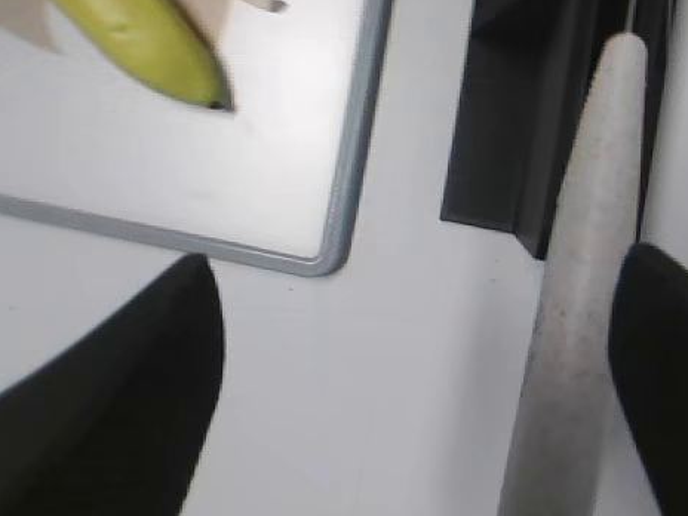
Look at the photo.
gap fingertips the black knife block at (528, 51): 7.3 in
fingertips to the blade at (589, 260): 1.8 in
